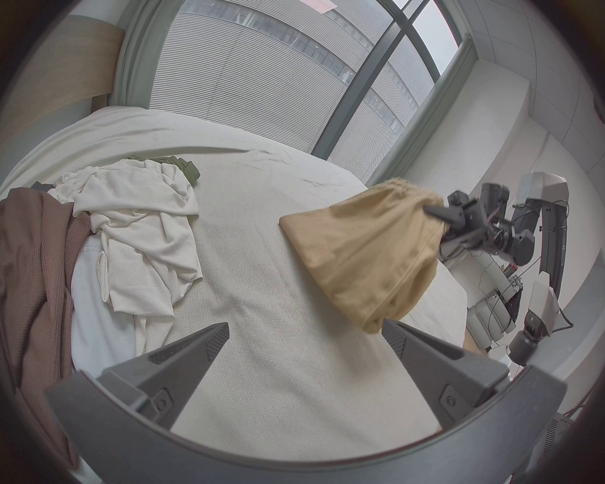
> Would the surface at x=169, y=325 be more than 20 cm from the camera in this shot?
no
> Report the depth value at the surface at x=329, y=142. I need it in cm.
approximately 123.8 cm
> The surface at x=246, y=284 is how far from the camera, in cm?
approximately 20.0 cm
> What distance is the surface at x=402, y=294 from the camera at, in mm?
approximately 162 mm
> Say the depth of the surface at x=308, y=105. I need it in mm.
approximately 1030 mm
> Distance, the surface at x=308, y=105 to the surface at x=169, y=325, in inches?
approximately 57.8 in
